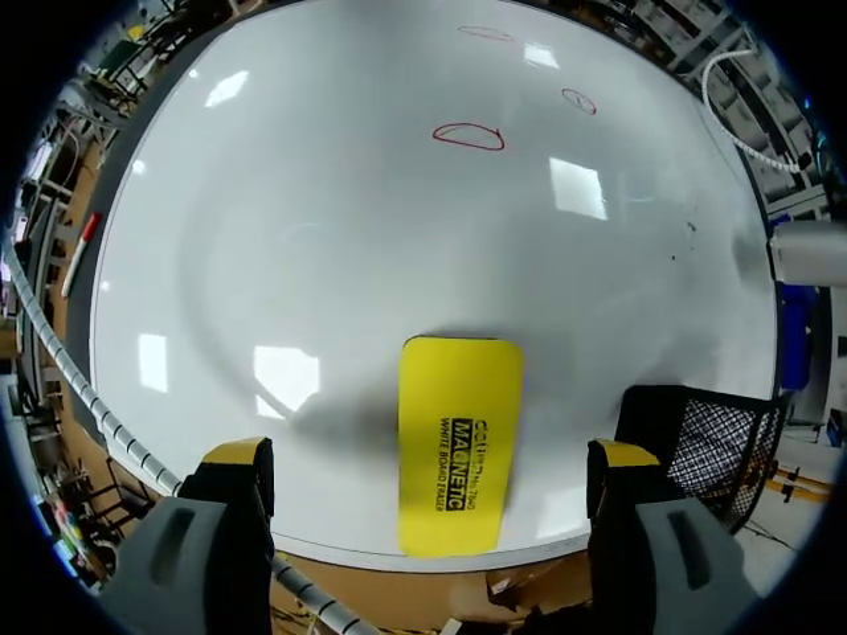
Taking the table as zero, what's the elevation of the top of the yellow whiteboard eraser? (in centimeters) 2.6 centimetres.
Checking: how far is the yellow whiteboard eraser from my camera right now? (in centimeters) 10.6 centimetres.
